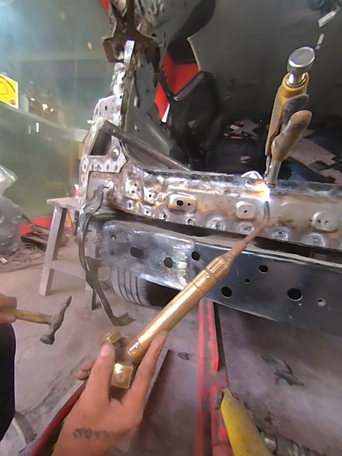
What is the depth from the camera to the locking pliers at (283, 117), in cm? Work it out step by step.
Edge pixels: (300, 47), (272, 186)
True size across the view ≈ 15.4 cm
Apparent size = sqrt((300 - 272)^2 + (186 - 47)^2) = 142 px
Focal length ≈ 210 px
Distance = focal length * true size / apparent size = 210 * 15.4 / 142 = 22.8 cm
